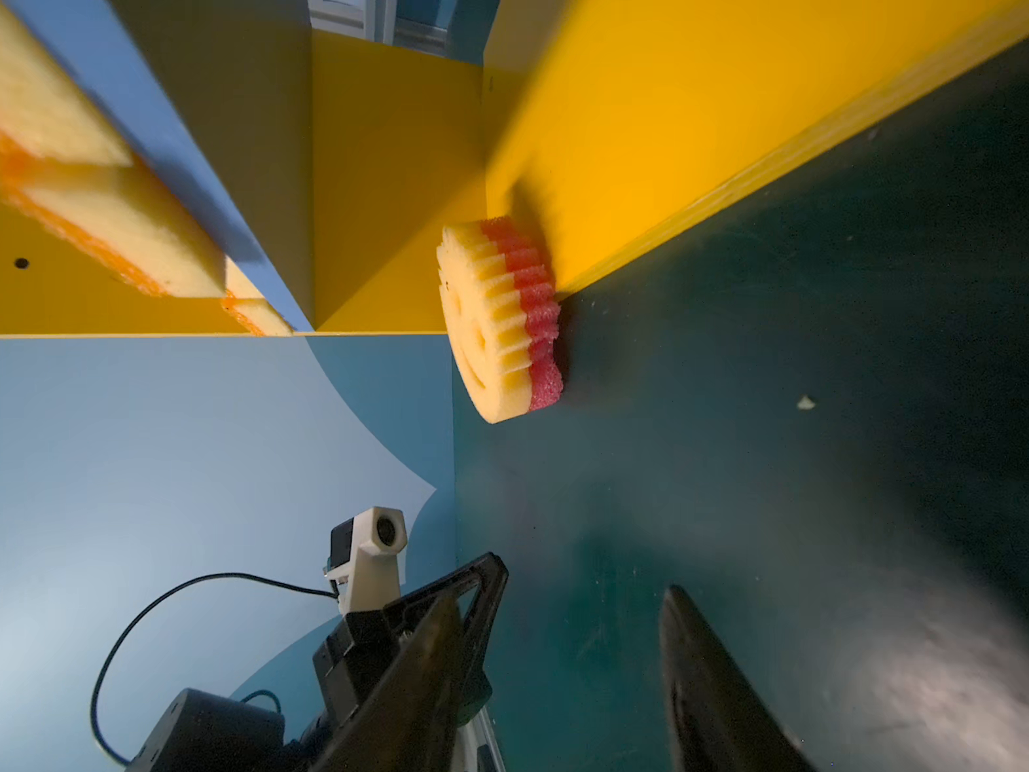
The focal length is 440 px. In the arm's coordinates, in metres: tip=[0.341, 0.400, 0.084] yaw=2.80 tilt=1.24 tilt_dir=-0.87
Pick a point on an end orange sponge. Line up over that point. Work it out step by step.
End orange sponge: at (497, 287)
Spot straight below the gripper: (783, 558)
Error right in the picture ≈ -0.124 m
Error up in the picture ≈ 0.088 m
Picture right, in the arm's axes = (cos(yaw), sin(yaw)) = (cos(2.80), sin(2.80)) = (-0.942, 0.335)
Picture up, in the arm's axes = (-sin(yaw), cos(yaw)) = (-0.335, -0.942)
Move = error right × picture right + error up × picture up = -0.124 × (-0.942, 0.335) + 0.088 × (-0.335, -0.942) = (0.087, -0.124) m
Goal = tip + move = (0.341, 0.400) + (0.087, -0.124) = (0.428, 0.276) m
Distance to move = √(0.087² + (-0.124)²) = 0.151 m
Lined up already (within 0.02 m)? 0.151 ≥ 0.02, so no
